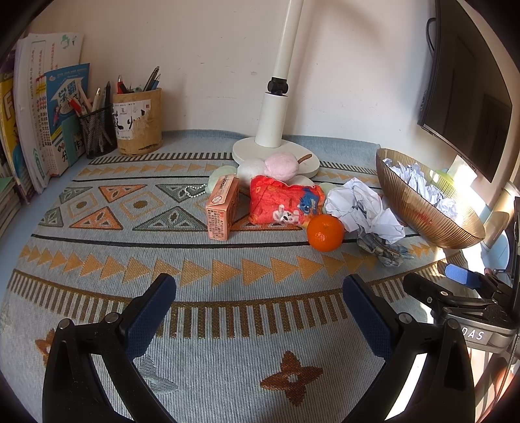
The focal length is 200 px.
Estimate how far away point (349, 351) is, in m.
0.12
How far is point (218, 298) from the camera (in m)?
0.14
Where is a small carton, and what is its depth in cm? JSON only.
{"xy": [221, 206], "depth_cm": 16.6}
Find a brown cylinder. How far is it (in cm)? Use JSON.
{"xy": [136, 110], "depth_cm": 25.0}
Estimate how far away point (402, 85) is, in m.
0.33
